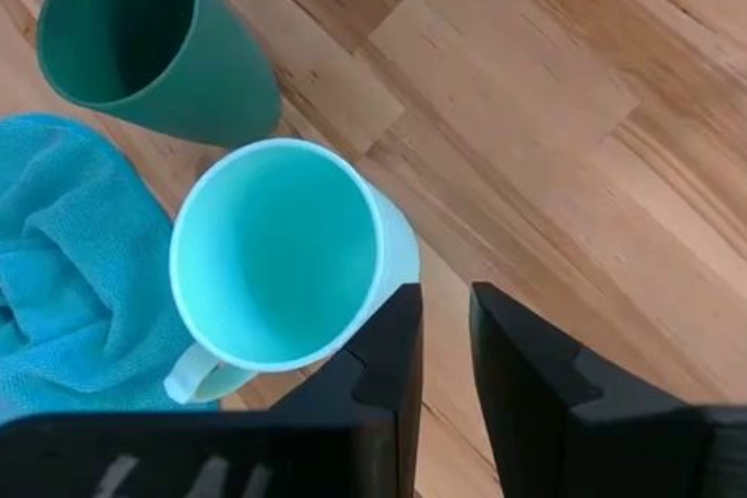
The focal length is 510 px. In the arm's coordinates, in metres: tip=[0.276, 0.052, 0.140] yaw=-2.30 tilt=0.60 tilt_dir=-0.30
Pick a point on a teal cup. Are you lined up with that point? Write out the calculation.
Teal cup: at (151, 58)
Where the gripper would land, going straight down: (506, 307)
Error right in the picture ~ -0.177 m
Error up in the picture ~ 0.131 m
Picture right, in the arm's axes = (cos(yaw), sin(yaw)) = (cos(-2.30), sin(-2.30)) = (-0.666, -0.746)
Picture up, in the arm's axes = (-sin(yaw), cos(yaw)) = (0.746, -0.666)
Move = error right * picture right + error up * picture up = -0.177 * (-0.666, -0.746) + 0.131 * (0.746, -0.666) = (0.216, 0.045) m
New position = tip + move = (0.276, 0.052) + (0.216, 0.045) = (0.492, 0.097) m
Distance to move = sqrt(0.216**2 + 0.045**2) = 0.221 m
Lined up (within 0.02 m)? 0.221 >= 0.02, so no
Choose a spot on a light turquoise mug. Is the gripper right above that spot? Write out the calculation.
Light turquoise mug: at (293, 245)
Where the gripper would land, going straight down: (506, 307)
Error right in the picture ~ -0.107 m
Error up in the picture ~ 0.033 m
Picture right, in the arm's axes = (cos(yaw), sin(yaw)) = (cos(-2.30), sin(-2.30)) = (-0.666, -0.746)
Picture up, in the arm's axes = (-sin(yaw), cos(yaw)) = (0.746, -0.666)
Move = error right * picture right + error up * picture up = -0.107 * (-0.666, -0.746) + 0.033 * (0.746, -0.666) = (0.096, 0.058) m
New position = tip + move = (0.276, 0.052) + (0.096, 0.058) = (0.372, 0.110) m
Distance to move = sqrt(0.096**2 + 0.058**2) = 0.112 m
Lined up (within 0.02 m)? 0.112 >= 0.02, so no
